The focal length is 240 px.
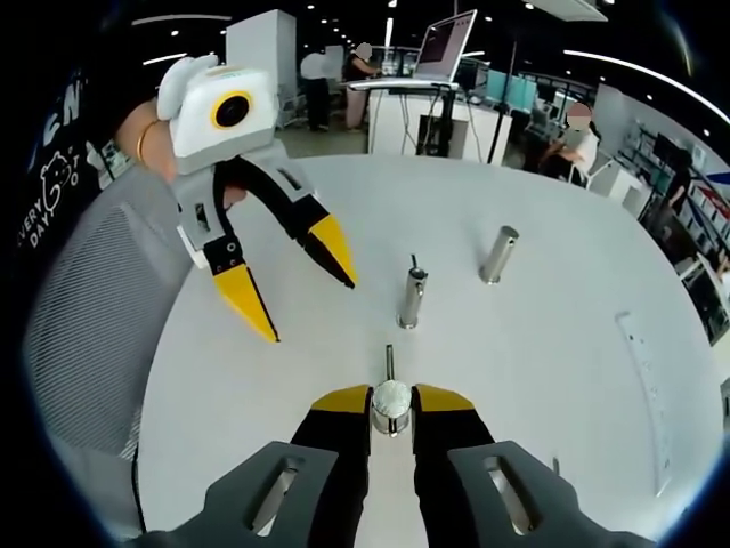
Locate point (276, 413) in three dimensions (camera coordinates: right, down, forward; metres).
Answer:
(-0.080, 0.104, 0.152)

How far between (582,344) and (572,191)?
528mm

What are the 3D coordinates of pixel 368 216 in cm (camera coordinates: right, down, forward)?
(-1.5, -8.5, 32.0)

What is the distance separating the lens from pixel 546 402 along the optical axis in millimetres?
156

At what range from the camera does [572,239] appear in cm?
32.1

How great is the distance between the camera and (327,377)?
176 millimetres

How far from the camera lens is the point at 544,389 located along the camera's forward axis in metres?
0.164

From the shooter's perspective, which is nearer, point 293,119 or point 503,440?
point 503,440

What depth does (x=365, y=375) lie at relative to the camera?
0.179m

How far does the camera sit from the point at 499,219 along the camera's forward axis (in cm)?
33.5

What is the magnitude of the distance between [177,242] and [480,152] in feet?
7.003

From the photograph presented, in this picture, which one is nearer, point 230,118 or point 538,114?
point 230,118

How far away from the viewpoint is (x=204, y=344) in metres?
0.183

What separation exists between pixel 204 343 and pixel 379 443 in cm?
18.3

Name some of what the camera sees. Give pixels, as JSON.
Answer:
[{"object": "metal pin", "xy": [390, 407]}]

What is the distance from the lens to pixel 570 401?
152 millimetres

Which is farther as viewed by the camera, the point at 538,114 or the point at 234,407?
the point at 538,114

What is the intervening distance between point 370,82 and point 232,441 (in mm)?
649
